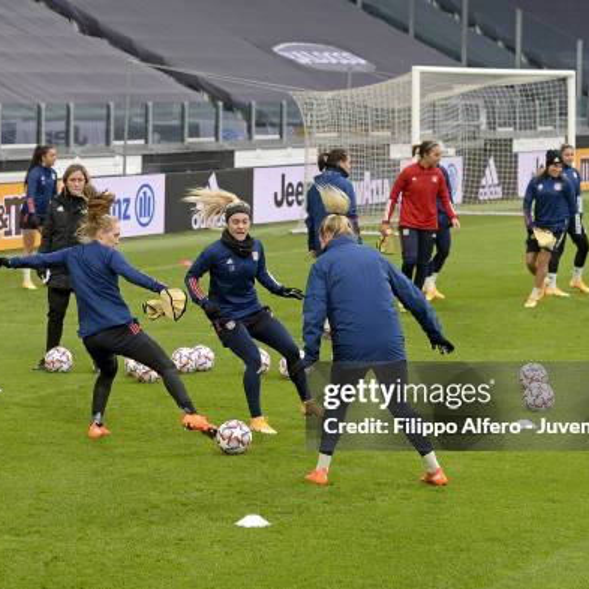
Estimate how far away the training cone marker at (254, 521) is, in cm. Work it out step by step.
Opposite edges: (235, 523), (270, 523)
Actual span parallel to the image plane ≈ 24.8 cm
Span in the image = 270 − 235 = 35 px
Focal length ≈ 1710 px
Depth = focal length × actual span ÷ span in the image = 1710 × 24.8 ÷ 35 = 1211.7 cm
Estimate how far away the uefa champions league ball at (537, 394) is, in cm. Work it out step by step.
Opposite edges: (523, 396), (555, 396)
Actual span parallel to the image plane ≈ 29.5 cm
Span in the image = 555 − 523 = 32 px
Depth = focal length × actual span ÷ span in the image = 1710 × 29.5 ÷ 32 = 1576.4 cm
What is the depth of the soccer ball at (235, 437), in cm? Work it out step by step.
Opposite edges: (215, 437), (252, 437)
Actual span parallel to the image plane ≈ 31.2 cm
Span in the image = 252 − 215 = 37 px
Depth = focal length × actual span ÷ span in the image = 1710 × 31.2 ÷ 37 = 1441.9 cm
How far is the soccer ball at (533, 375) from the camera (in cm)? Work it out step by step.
Opposite edges: (518, 374), (548, 374)
Actual span parallel to the image plane ≈ 28.4 cm
Span in the image = 548 − 518 = 30 px
Depth = focal length × actual span ÷ span in the image = 1710 × 28.4 ÷ 30 = 1618.8 cm
